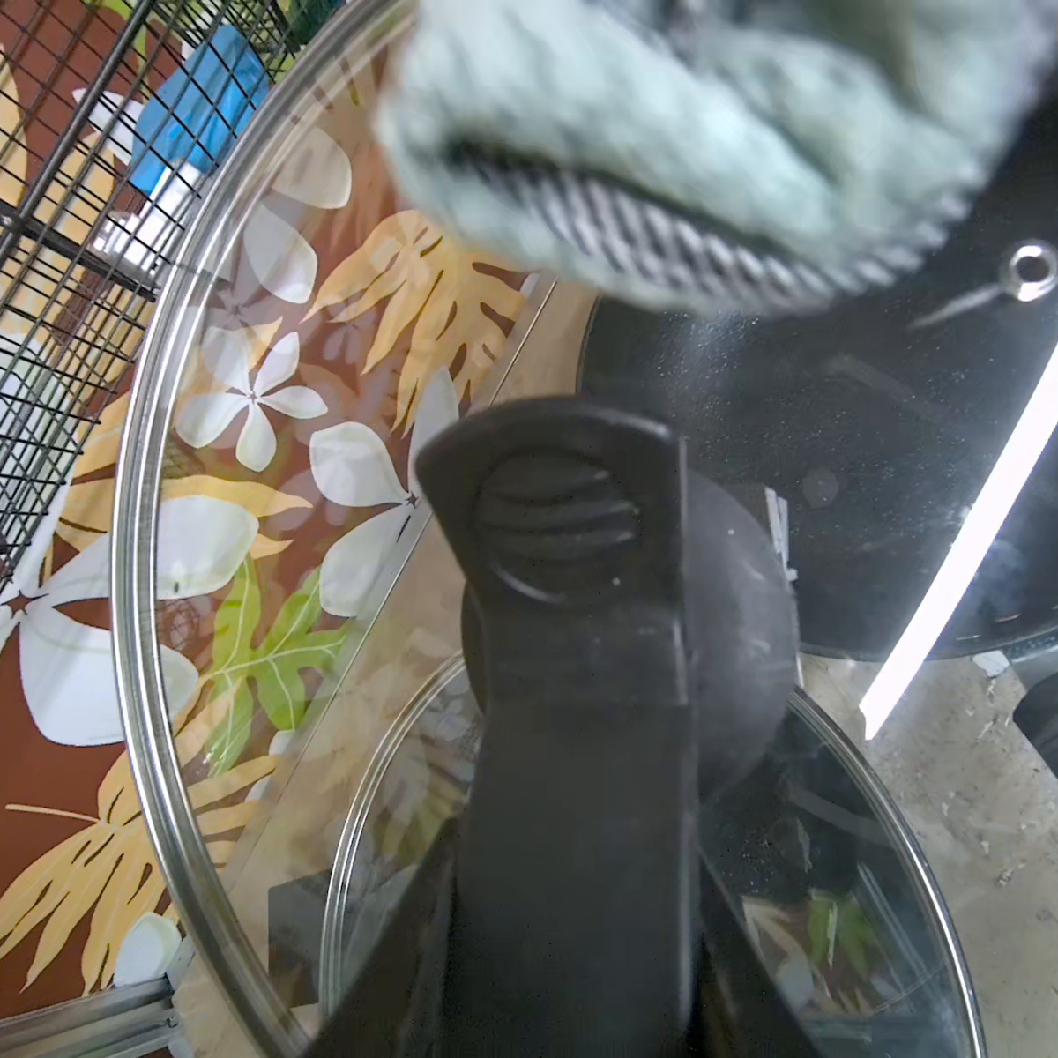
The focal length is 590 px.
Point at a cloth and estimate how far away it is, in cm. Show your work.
Location: (813, 122)
Edges: (386, 154), (1002, 154)
Size in pixels = 1002 - 386 = 616 px
Real size ≈ 6.8 cm
Distance from the camera = focal length × real size / size in pixels = 590 × 6.8 / 616 = 6.5 cm
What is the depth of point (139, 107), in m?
0.32
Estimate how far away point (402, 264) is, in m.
0.46
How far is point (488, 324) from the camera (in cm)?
54.4
